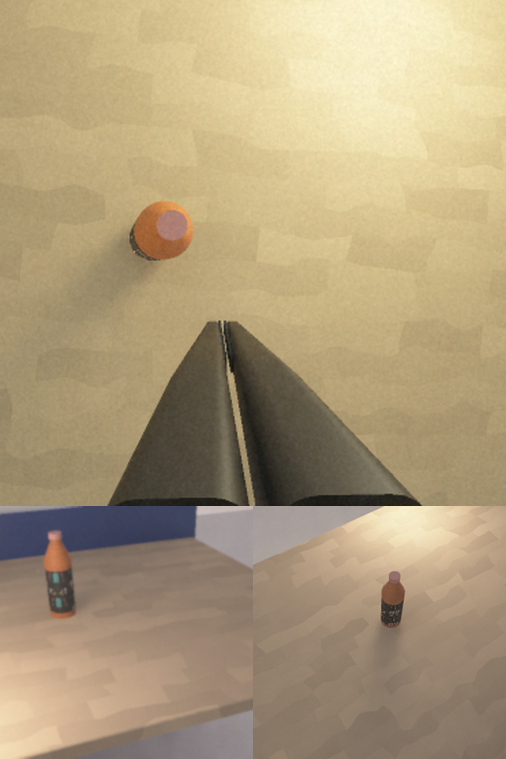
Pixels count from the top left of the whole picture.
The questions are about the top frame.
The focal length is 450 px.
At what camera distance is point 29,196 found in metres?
0.578

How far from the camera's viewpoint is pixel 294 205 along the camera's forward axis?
2.303ft

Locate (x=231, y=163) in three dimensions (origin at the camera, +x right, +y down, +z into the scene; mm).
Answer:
(-34, -137, 672)

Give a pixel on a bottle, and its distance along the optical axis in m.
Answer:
(167, 228), 0.429 m

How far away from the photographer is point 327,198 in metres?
0.721

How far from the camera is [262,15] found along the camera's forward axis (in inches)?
27.36

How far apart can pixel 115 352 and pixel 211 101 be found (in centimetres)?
39.6

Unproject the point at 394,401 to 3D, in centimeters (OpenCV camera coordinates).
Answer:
(22.0, 23.3, 74.6)

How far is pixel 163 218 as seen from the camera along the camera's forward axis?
16.87 inches

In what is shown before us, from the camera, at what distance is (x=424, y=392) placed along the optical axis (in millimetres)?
764

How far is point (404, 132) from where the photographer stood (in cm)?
76.8

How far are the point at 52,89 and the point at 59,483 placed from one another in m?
0.542

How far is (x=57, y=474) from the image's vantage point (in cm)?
58.2
